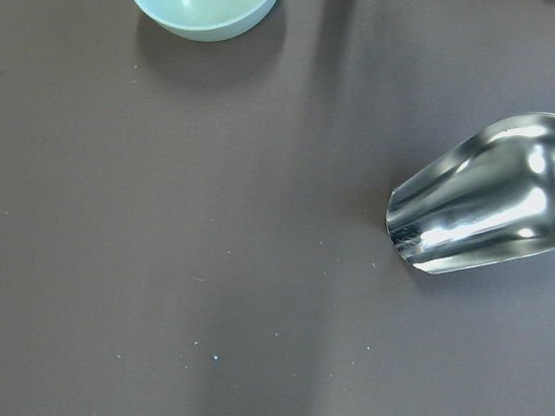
From the camera, how far is pixel (112, 46)?
=> Relative to the camera, pixel (112, 46) sits at a depth of 42.3 cm.
From the camera, how far is pixel (517, 125)?
=> Relative to the camera, pixel (517, 125) sits at a depth of 33.2 cm.
From the camera, how far is the scoop at (493, 194)?
=> Relative to the camera, the scoop at (493, 194) sits at a depth of 33.2 cm.
From the camera, how far is pixel (289, 58)?
=> Relative to the camera, pixel (289, 58) sits at a depth of 40.1 cm.
From the camera, how far is pixel (470, 16)?
=> Relative to the camera, pixel (470, 16) sits at a depth of 38.8 cm.
From the camera, how far is pixel (500, 286)?
=> Relative to the camera, pixel (500, 286) sits at a depth of 35.2 cm.
So how far away from us is pixel (499, 272) in this picture?
=> The camera sees pixel (499, 272) at a depth of 35.4 cm.
What is the distance between the scoop at (493, 194) and pixel (289, 58), measured point to point?
=> Pixel (289, 58) lies at a distance from the scoop at (493, 194) of about 19.6 cm.
